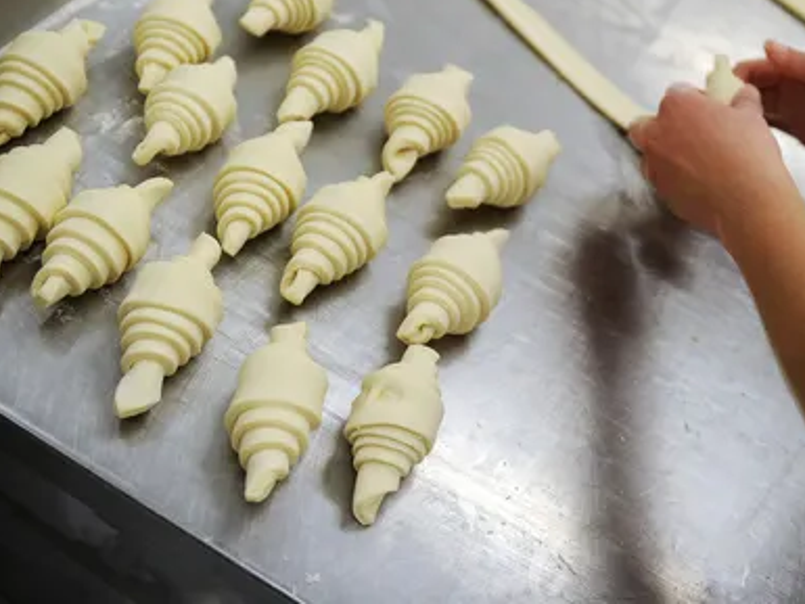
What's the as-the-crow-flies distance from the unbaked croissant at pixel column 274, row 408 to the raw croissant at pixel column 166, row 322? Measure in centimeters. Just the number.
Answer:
8.0
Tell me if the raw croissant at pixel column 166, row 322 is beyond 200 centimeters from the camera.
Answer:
no
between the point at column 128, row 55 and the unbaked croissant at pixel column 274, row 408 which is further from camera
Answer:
point at column 128, row 55
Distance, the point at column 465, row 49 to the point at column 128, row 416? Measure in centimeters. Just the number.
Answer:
42.0
